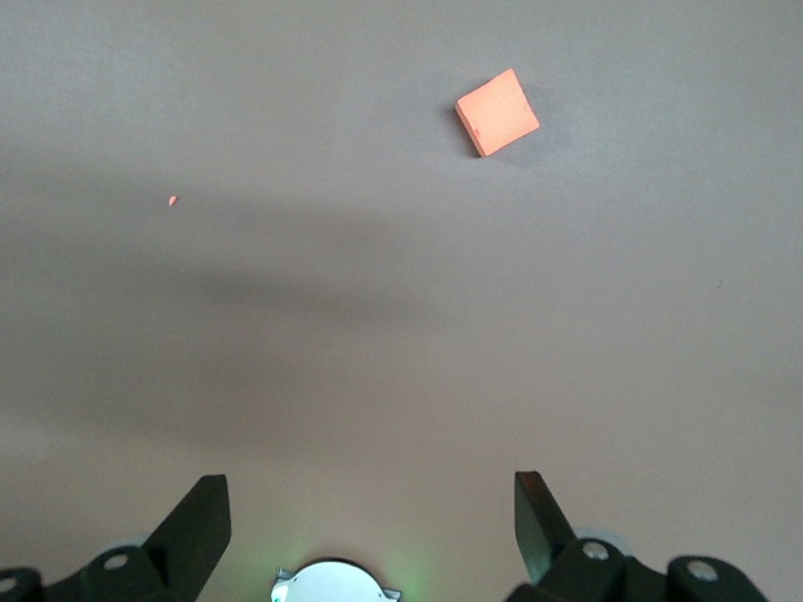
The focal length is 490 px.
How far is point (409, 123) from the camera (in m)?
0.54
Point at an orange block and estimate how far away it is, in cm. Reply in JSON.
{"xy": [497, 116], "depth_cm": 49.9}
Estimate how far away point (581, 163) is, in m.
0.54
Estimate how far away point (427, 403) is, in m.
0.63
